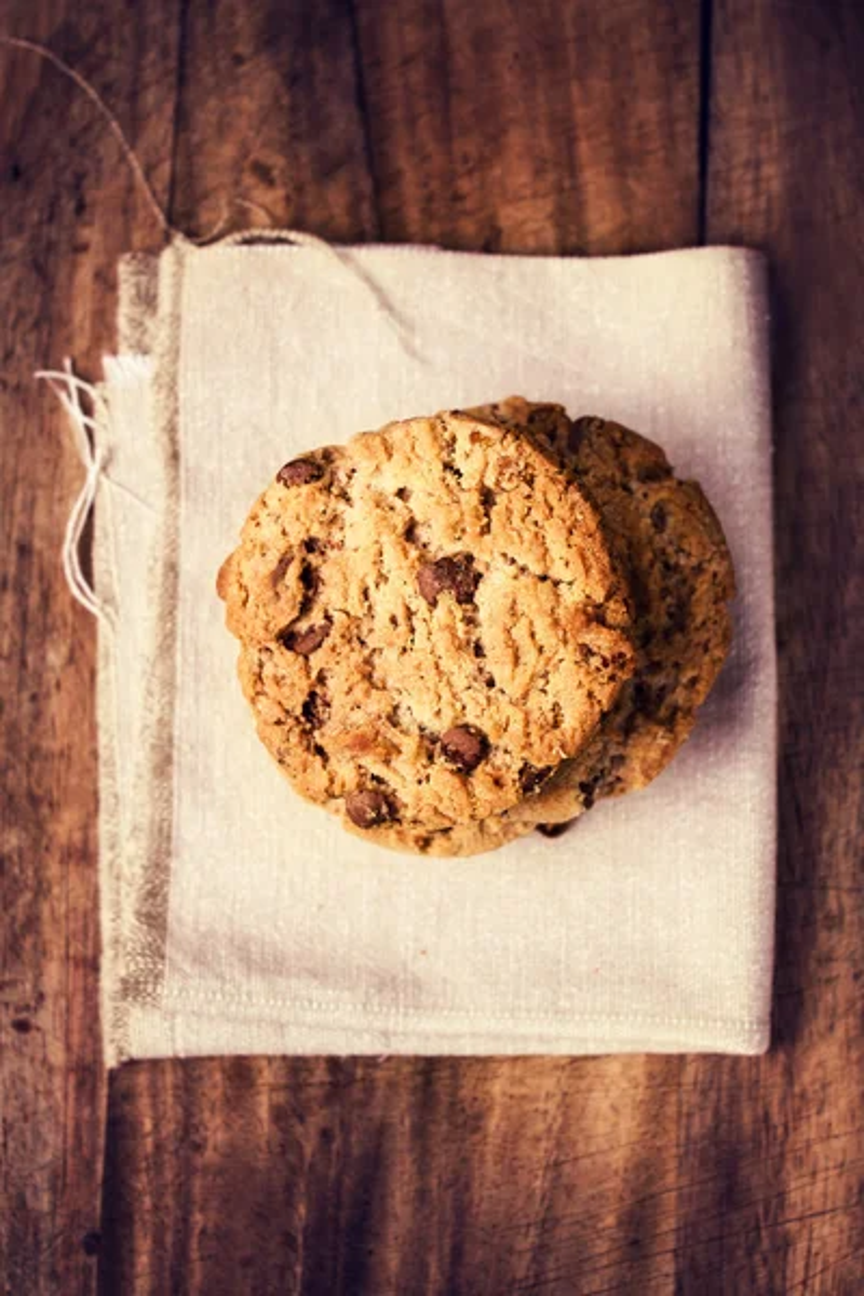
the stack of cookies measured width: 0.08 meters
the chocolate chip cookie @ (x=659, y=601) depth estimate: 0.32 meters
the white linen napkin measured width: 0.13 meters
